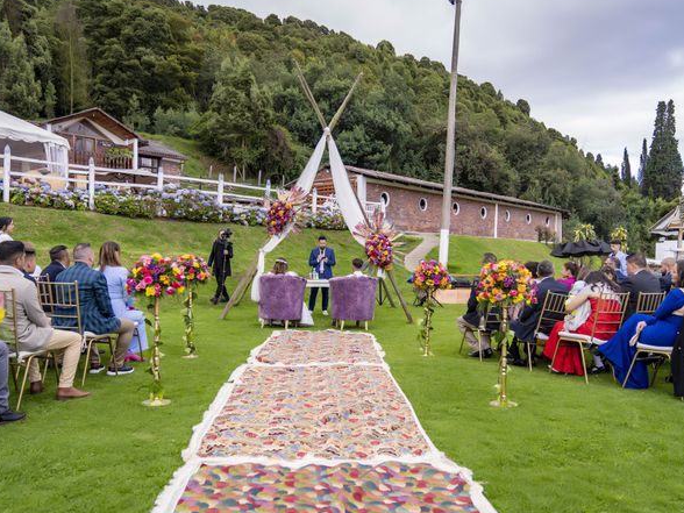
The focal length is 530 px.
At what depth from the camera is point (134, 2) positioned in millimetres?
50780

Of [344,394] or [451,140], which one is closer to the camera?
[344,394]

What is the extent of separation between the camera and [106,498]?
3281 millimetres

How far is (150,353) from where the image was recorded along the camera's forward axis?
25.6ft

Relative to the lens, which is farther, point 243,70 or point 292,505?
point 243,70

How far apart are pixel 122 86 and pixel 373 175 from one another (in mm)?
29120

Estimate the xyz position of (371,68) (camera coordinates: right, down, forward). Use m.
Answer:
(3.50, -22.13, 62.31)

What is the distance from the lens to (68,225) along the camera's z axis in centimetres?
1438

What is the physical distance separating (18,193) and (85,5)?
41670mm

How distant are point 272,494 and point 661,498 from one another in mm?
2531

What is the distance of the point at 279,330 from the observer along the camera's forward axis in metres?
10.1

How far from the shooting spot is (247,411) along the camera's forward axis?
5.11 m

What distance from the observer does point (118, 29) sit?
156ft

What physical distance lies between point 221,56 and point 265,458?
55.0 meters

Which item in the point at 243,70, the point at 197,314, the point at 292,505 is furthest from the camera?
the point at 243,70

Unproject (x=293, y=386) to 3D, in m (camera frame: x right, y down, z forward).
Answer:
(-0.55, 1.49, 6.05)

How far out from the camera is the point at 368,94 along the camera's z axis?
152 feet

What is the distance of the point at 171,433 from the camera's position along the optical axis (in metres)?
4.48

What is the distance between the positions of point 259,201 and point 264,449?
17.9m

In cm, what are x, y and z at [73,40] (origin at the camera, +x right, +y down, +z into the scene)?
(-2154, -1738, 4292)

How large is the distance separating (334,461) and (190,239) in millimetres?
13267

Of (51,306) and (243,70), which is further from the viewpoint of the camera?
(243,70)

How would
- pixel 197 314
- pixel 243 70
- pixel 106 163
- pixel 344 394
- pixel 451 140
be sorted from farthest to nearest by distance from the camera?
1. pixel 243 70
2. pixel 106 163
3. pixel 451 140
4. pixel 197 314
5. pixel 344 394
